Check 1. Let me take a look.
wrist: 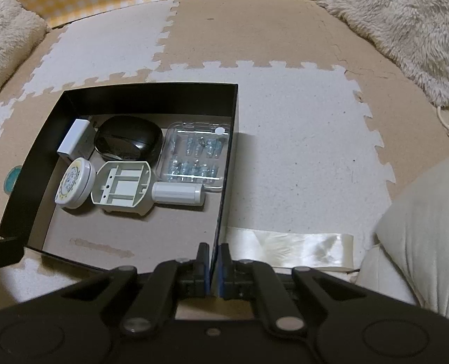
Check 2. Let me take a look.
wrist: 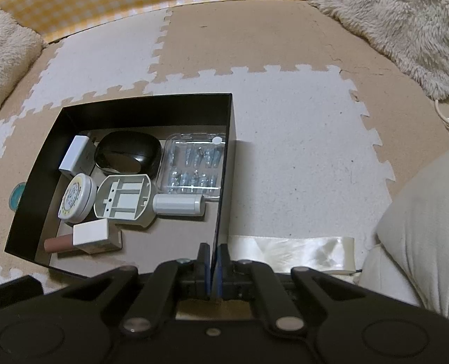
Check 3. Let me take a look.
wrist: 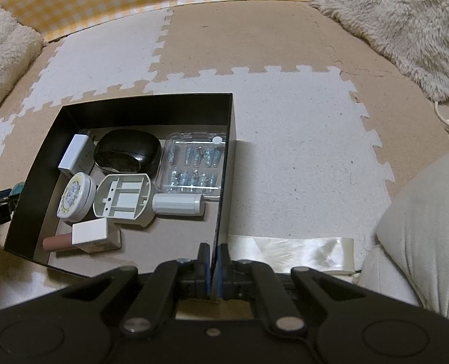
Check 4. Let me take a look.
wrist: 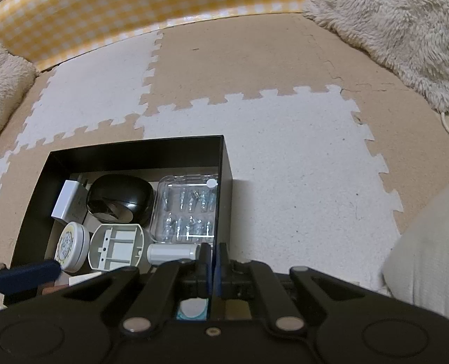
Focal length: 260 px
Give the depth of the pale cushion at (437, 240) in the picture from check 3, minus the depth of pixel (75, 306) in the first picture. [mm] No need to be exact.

76 millimeters

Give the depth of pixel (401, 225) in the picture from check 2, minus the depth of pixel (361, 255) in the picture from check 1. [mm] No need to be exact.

-42 millimeters

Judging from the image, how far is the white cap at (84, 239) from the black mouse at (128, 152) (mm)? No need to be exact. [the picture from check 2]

99 millimeters

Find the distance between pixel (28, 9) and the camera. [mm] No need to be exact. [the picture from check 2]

399 millimeters

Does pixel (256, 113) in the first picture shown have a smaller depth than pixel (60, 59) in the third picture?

Yep

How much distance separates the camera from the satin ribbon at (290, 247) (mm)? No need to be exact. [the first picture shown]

217 millimeters

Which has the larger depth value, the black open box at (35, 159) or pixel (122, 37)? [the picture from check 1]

Pixel (122, 37)

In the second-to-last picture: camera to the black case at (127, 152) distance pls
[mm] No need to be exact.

254 millimeters

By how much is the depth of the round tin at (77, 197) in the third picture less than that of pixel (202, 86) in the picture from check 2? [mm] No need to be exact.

112 millimeters

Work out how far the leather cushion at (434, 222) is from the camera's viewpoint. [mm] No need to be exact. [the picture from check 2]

139 millimeters

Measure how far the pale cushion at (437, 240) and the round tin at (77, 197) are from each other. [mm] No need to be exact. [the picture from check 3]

308 millimeters

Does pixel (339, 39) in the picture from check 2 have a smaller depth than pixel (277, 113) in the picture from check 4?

Nope

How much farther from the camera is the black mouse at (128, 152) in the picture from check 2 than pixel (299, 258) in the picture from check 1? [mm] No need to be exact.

44 millimeters

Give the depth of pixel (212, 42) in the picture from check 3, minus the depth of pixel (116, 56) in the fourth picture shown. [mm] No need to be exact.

-73 millimeters

